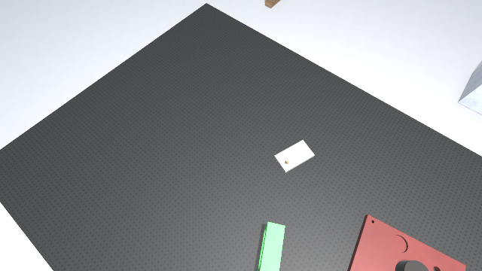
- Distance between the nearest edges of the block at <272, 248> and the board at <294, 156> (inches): 4.8
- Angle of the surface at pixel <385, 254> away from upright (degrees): 90
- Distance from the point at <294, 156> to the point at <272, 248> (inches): 8.5
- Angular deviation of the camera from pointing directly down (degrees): 28
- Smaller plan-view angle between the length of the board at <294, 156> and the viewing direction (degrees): 59
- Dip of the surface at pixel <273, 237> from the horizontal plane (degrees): 0
